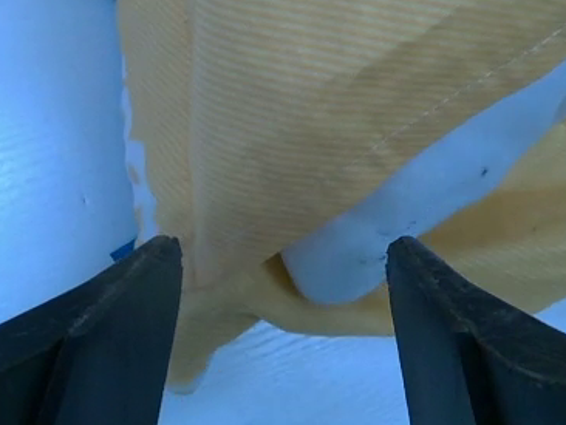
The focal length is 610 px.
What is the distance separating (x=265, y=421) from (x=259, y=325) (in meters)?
0.041

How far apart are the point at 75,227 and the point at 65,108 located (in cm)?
4.7

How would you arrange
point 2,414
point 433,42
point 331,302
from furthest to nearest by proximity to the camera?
1. point 331,302
2. point 433,42
3. point 2,414

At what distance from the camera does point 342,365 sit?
11.04 inches

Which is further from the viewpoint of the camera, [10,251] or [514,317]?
[10,251]

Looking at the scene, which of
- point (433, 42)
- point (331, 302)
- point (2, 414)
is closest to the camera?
point (2, 414)

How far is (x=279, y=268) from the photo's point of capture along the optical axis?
0.195 m

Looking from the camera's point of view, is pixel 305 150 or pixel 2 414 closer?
pixel 2 414

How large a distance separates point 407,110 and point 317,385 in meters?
0.173

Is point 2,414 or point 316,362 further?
point 316,362

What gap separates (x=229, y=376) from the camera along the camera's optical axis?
262 mm

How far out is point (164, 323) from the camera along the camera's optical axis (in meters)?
0.139

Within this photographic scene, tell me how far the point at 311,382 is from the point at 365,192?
153 millimetres

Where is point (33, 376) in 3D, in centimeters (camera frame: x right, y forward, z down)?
(-3.4, 8.7, 2.3)

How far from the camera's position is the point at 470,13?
0.124 metres

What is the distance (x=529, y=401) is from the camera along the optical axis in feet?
0.241

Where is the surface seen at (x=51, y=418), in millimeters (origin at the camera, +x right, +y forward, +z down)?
(-32, 89, 29)

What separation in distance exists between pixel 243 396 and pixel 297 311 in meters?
0.076

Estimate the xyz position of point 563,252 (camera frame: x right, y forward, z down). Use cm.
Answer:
(10.6, 22.5, 1.5)

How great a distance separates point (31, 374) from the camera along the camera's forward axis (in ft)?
0.278

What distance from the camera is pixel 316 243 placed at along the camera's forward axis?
0.574 feet

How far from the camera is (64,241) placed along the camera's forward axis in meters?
0.238
